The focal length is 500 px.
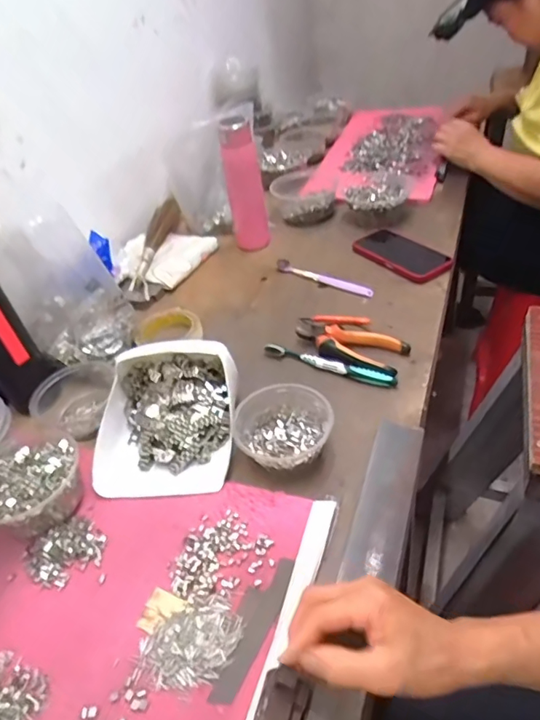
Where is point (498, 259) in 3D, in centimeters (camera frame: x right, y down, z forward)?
(50.9, -22.4, 111.4)

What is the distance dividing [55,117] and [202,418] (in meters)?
0.712

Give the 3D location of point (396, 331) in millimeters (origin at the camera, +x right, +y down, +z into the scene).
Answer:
(175, -40, 693)

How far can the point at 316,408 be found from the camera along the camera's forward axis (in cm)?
55.4

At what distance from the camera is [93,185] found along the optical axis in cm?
101.6

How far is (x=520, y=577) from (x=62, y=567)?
58.1 centimetres

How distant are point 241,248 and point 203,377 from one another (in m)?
0.397

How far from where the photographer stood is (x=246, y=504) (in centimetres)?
50.7

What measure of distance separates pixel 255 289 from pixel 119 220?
42.4cm

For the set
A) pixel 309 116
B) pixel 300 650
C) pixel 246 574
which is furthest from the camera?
pixel 309 116

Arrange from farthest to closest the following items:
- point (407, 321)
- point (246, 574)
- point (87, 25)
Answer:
1. point (87, 25)
2. point (407, 321)
3. point (246, 574)

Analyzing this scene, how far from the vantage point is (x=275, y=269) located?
852mm

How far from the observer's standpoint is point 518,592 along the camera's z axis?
2.268ft

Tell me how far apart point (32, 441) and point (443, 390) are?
1.231 meters

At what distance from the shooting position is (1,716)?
1.274 ft

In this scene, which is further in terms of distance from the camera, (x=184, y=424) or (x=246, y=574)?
(x=184, y=424)

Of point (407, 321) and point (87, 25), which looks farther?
point (87, 25)

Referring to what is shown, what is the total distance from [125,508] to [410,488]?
293 mm

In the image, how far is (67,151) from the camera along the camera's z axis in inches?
38.34

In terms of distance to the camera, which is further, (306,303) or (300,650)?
(306,303)

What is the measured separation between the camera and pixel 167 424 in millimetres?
559

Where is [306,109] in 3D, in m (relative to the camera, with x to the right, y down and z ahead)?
(0.098, -0.683, 1.365)

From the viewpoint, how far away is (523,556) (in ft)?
2.158
